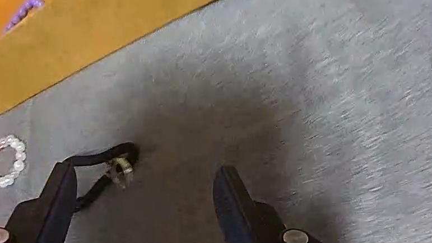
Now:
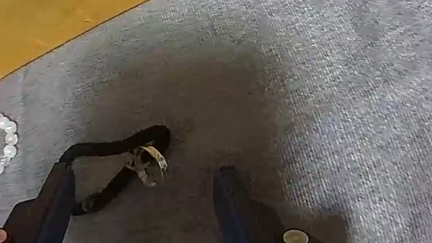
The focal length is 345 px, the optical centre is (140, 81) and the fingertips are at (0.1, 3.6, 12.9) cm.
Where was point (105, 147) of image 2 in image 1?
[92, 160]
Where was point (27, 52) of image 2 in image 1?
[36, 85]
